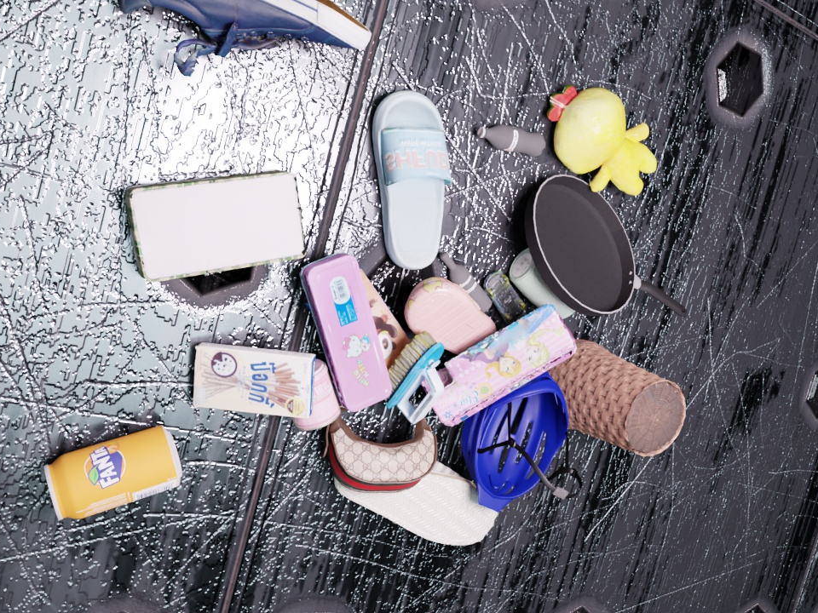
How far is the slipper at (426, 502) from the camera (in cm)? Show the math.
Edges: (336, 478), (464, 545)
Physical size across the line of sight ≈ 21.8 cm
Size in pixels = √((464 - 336)² + (545 - 478)²) = 144 px
Focal length ≈ 780 px
Distance from the camera = focal length · physical size / size in pixels = 780 · 21.8 / 144 = 118.1 cm
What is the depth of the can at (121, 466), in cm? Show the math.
Edges: (50, 493), (178, 453)
Physical size across the line of sight ≈ 16.2 cm
Size in pixels = √((178 - 50)² + (493 - 453)²) = 134 px
Distance from the camera = focal length · physical size / size in pixels = 780 · 16.2 / 134 = 94.3 cm
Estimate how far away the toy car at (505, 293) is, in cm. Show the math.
Edges: (489, 274), (519, 317)
Physical size across the line of sight ≈ 8.1 cm
Size in pixels = √((519 - 489)² + (317 - 274)²) = 52 px
Distance from the camera = focal length · physical size / size in pixels = 780 · 8.1 / 52 = 121.5 cm
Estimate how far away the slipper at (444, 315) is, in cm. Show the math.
Edges: (415, 285), (472, 345)
Physical size across the line of sight ≈ 12.0 cm
Size in pixels = √((472 - 415)² + (345 - 285)²) = 83 px
Distance from the camera = focal length · physical size / size in pixels = 780 · 12.0 / 83 = 112.8 cm
